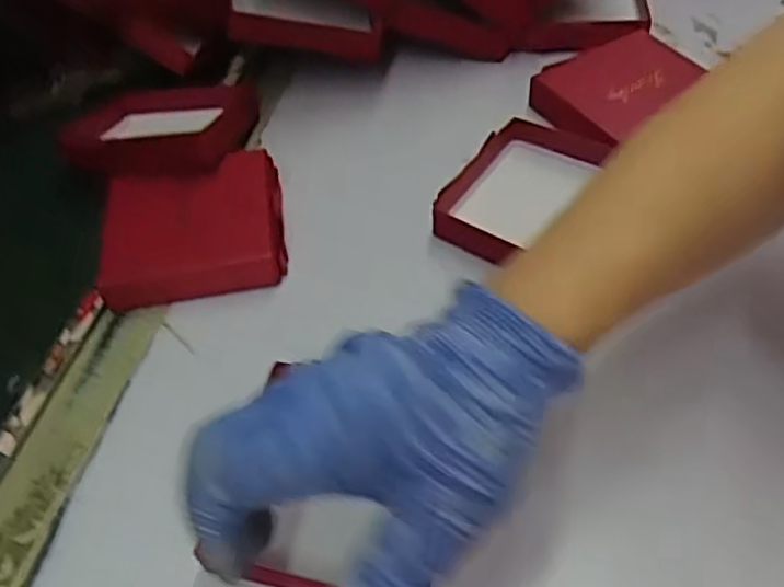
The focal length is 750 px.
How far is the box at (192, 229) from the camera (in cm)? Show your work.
Edges: (100, 252), (283, 221)
Physical size ≈ 10.1 cm
Apparent size = √((283 − 100)² + (252 − 221)²) = 186 px
Distance = focal length × physical size ÷ apparent size = 750 × 10.1 ÷ 186 = 40.7 cm
